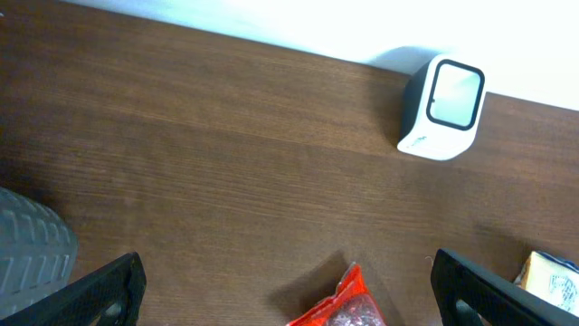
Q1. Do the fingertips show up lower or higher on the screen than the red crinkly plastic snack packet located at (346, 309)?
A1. The fingertips are higher in the photo.

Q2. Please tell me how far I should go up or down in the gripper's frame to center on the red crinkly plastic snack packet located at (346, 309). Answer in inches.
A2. For the arm to point straight at the red crinkly plastic snack packet located at (346, 309), its up/down shift in the end effector's frame is 8.7 in down.

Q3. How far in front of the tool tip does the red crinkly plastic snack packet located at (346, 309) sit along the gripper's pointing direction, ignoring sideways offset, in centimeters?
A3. Counting only the direction the gripper points, the red crinkly plastic snack packet located at (346, 309) is ahead of the jaw tips by 15.4 cm.

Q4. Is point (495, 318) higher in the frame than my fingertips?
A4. No.

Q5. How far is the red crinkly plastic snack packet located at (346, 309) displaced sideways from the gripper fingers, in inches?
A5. I need to move sideways to line up with the red crinkly plastic snack packet located at (346, 309), and the move is 2.5 in right.

